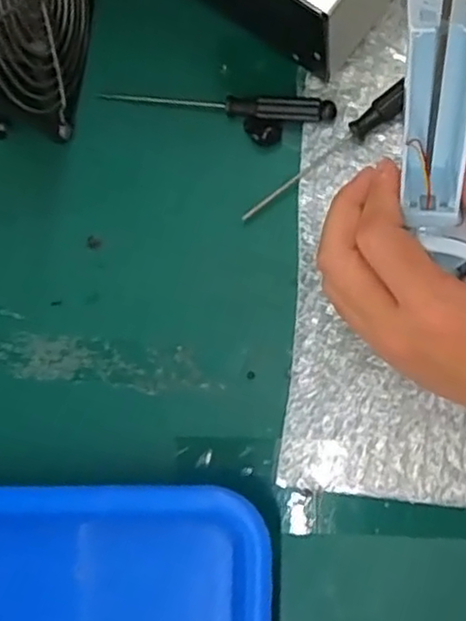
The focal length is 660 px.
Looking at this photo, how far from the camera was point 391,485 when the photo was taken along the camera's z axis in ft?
1.085

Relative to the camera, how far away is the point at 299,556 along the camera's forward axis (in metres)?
0.335

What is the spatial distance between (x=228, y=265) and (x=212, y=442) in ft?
0.297

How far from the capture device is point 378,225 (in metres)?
0.258

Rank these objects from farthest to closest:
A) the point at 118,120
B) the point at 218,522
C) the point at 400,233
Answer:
1. the point at 118,120
2. the point at 218,522
3. the point at 400,233

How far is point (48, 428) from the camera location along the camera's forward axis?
35.9 cm

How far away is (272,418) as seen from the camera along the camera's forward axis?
1.131 ft

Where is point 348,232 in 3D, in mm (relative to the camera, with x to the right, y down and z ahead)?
(50, -34, 279)

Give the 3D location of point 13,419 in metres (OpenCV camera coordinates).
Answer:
(-0.108, 0.052, 0.363)

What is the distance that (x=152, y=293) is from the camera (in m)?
0.359

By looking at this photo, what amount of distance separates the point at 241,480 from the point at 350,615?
0.270ft

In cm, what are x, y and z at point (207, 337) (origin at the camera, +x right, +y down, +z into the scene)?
(-1.2, 1.3, 35.4)

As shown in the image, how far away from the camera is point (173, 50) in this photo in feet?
1.221

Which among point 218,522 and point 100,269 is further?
point 100,269

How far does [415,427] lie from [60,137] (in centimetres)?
24.3

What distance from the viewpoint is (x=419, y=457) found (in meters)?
0.330

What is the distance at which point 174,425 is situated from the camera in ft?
1.157

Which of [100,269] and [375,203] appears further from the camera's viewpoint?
[100,269]

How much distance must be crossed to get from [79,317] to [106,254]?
36mm

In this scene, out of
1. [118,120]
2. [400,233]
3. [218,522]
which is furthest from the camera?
[118,120]

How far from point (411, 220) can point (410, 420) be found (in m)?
0.112

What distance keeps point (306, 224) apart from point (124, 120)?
0.380 feet

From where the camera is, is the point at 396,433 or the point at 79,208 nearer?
the point at 396,433
